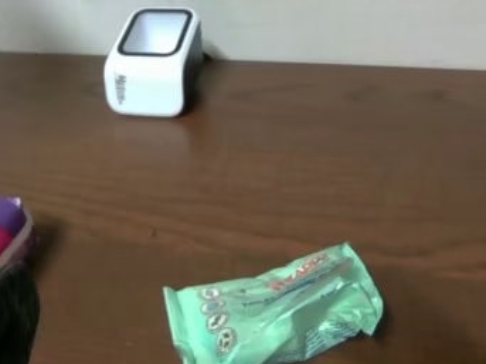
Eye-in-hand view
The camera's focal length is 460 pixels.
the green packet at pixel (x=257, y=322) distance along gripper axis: 10.6 cm
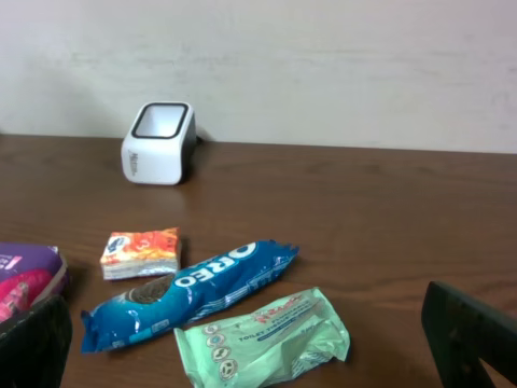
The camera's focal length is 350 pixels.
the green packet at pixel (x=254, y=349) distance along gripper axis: 9.8 cm
